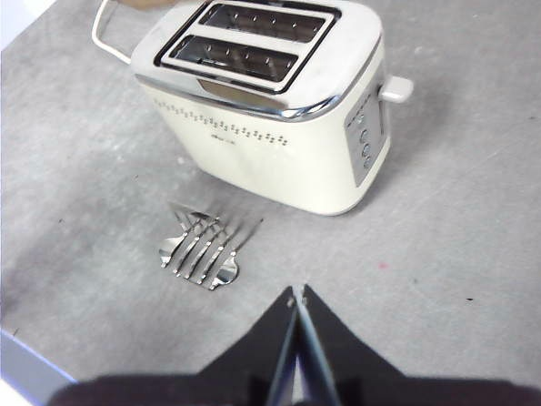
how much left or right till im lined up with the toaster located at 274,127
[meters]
Left: 0.02 meters.
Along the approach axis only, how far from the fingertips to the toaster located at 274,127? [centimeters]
25 centimeters.
